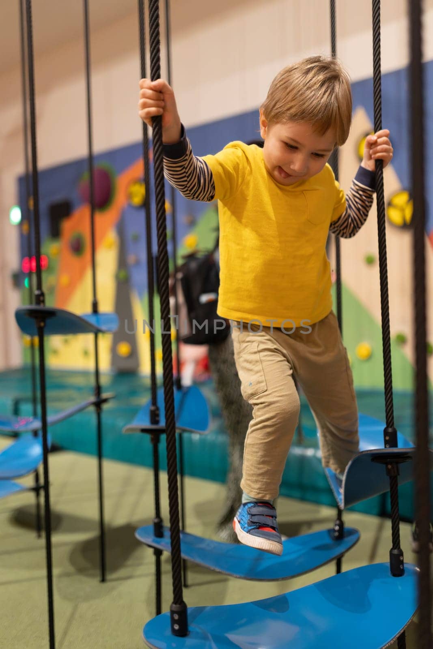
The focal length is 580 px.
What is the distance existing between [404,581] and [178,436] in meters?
1.57

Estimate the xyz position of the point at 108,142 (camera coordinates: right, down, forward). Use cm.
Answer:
(-93, -156, 503)

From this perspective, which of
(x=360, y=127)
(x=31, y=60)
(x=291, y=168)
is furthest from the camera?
(x=360, y=127)

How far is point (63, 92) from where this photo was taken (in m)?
5.36

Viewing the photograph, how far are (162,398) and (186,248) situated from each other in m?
2.78

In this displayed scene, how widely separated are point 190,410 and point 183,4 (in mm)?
3749

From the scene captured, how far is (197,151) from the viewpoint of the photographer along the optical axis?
432 cm

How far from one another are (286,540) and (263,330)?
0.55 meters

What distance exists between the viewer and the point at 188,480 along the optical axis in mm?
2758

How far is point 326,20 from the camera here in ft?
11.8

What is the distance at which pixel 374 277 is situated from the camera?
3.55 metres

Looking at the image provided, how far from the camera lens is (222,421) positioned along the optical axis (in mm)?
2764

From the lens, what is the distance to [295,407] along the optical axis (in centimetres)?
99

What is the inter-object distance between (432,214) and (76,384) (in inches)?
108

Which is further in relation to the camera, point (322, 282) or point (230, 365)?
point (230, 365)

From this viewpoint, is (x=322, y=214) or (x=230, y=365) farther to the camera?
(x=230, y=365)

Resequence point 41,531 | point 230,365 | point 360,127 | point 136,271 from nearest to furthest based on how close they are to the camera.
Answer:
point 230,365
point 41,531
point 360,127
point 136,271

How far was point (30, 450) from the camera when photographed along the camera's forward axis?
201 centimetres

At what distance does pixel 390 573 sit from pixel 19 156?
18.5 ft

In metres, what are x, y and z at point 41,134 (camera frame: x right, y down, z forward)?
(-1.69, -1.84, 5.65)

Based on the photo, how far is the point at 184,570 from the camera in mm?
1744

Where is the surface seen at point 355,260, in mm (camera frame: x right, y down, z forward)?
(864, -397, 3621)
